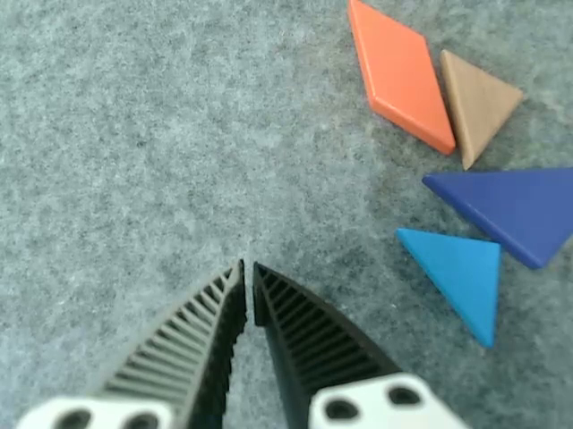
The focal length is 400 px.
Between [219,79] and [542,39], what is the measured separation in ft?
0.412

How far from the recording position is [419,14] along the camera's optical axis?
0.532 feet

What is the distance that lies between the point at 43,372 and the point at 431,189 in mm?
159

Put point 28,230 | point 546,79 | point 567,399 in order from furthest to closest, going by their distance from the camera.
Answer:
point 28,230, point 546,79, point 567,399

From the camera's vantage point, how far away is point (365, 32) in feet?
0.506

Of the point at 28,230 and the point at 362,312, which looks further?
the point at 28,230

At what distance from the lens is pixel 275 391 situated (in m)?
0.138

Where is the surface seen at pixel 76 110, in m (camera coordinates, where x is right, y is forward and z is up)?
(-0.091, 0.178, 0.047)

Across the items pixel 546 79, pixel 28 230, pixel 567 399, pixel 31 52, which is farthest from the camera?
pixel 31 52

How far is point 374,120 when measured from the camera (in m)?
0.155

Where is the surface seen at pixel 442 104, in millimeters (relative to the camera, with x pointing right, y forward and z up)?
(56, 144, 40)

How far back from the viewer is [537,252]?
127 mm

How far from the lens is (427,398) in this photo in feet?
0.232

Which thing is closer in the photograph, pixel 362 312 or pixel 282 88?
pixel 362 312

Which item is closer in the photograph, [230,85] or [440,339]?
[440,339]

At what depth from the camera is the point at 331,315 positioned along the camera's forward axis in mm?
99

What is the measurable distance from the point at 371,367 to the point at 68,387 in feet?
0.401

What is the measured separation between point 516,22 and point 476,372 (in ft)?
0.425

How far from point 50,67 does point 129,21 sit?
1.65 inches

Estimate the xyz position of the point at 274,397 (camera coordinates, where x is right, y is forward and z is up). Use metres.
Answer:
(-0.004, 0.138, -0.061)

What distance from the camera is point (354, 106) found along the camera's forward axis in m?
0.157

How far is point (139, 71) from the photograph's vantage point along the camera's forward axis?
0.583 ft

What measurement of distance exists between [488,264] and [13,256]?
0.180 meters
